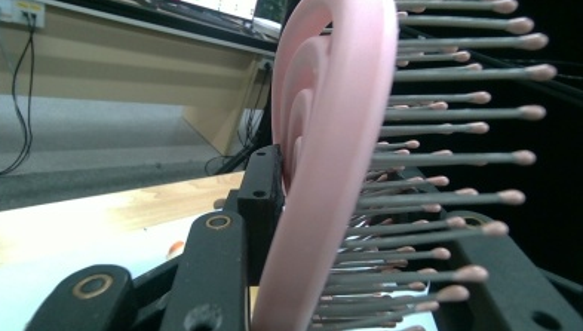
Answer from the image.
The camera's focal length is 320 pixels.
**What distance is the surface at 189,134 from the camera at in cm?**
~211 centimeters

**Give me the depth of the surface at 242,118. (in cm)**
~195 centimeters

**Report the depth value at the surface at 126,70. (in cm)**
~140 centimeters

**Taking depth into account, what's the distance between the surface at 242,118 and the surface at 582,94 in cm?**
~153 centimeters

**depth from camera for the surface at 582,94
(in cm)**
~94 centimeters

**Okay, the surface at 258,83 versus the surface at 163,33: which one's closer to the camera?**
the surface at 163,33

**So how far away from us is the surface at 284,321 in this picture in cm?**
~5 centimeters

